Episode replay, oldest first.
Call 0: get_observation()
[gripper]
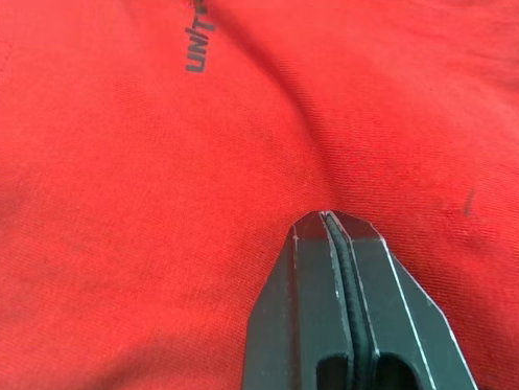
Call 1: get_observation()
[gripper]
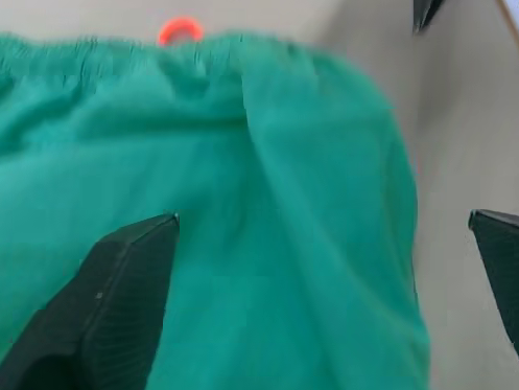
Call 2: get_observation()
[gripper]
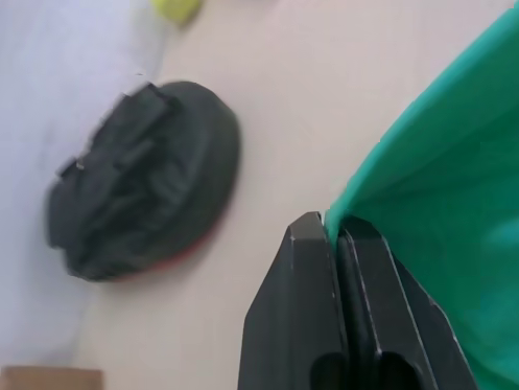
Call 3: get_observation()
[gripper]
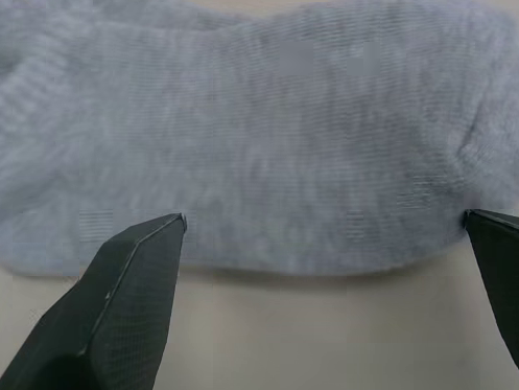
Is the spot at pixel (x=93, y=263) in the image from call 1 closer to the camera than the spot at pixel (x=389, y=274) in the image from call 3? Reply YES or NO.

YES.

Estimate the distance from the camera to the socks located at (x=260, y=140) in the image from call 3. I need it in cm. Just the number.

10.7

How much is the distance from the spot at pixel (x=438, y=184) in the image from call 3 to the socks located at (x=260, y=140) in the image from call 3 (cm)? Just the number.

4.5

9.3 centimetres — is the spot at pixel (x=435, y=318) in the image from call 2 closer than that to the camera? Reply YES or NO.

YES.

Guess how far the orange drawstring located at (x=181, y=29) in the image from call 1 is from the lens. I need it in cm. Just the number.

24.1

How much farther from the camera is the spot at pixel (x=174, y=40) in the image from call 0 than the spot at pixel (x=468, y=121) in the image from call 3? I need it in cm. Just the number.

3.6

